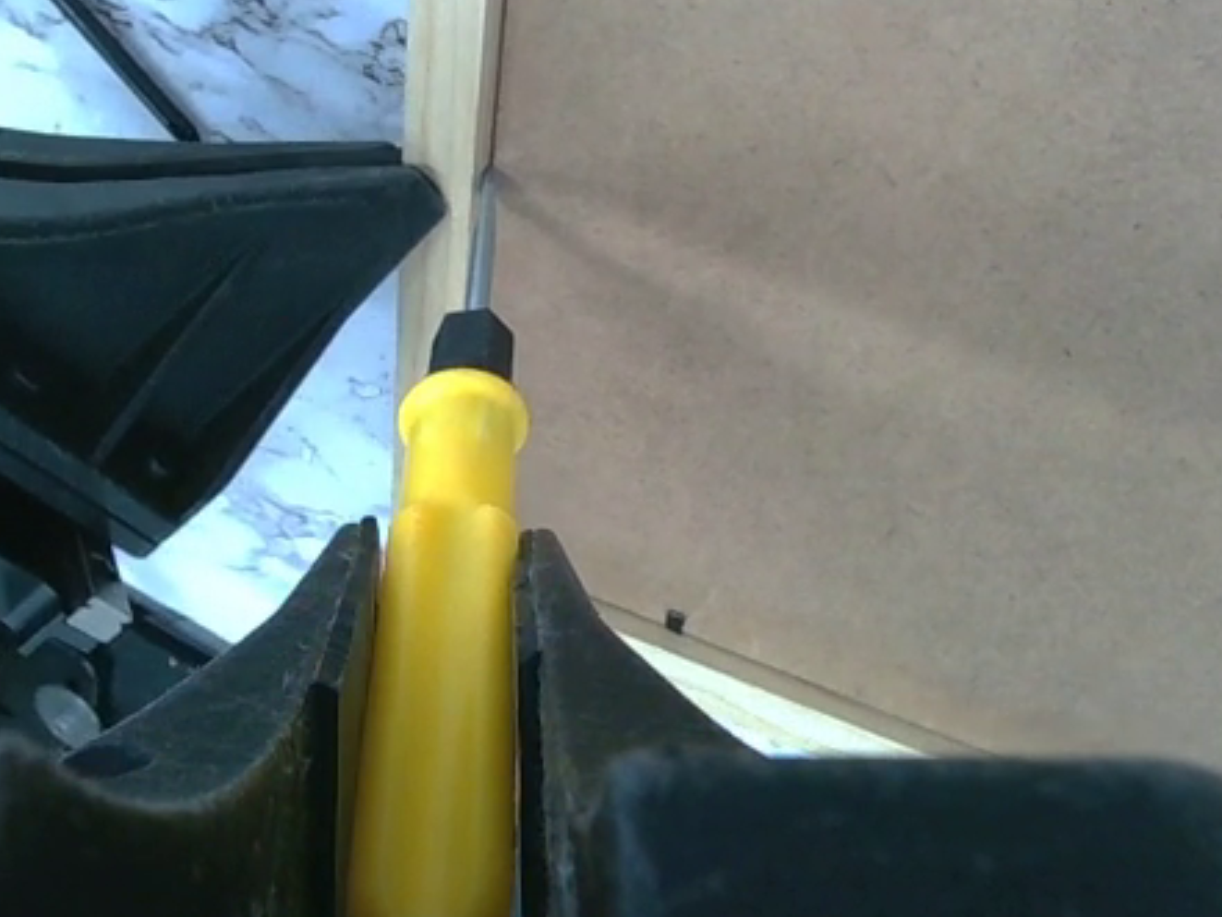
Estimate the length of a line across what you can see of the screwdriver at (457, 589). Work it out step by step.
Physical size ≈ 1.5 cm
Endpoints: (380, 587), (510, 592)
Size in pixels = sqrt((510 - 380)^2 + (592 - 587)^2) = 130 px
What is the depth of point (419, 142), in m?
0.211
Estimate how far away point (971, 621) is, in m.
0.216
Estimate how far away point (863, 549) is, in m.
0.219
